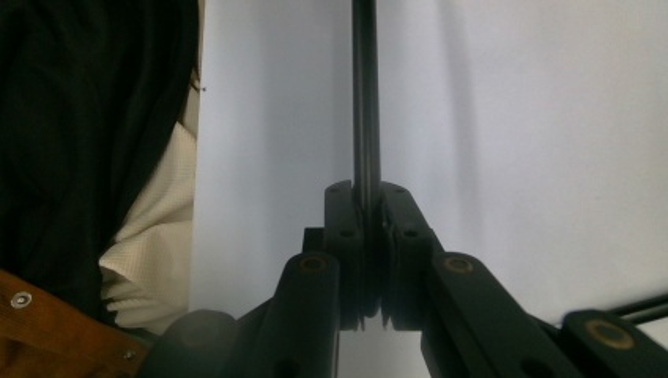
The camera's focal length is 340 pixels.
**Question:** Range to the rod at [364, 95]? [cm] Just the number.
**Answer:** 9.6

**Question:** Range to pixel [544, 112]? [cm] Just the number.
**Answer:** 14.2

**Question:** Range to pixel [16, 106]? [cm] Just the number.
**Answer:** 20.8

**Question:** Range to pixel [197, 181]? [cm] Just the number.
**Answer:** 17.1

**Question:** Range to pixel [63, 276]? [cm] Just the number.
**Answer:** 23.2

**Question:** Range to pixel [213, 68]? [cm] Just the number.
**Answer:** 17.1

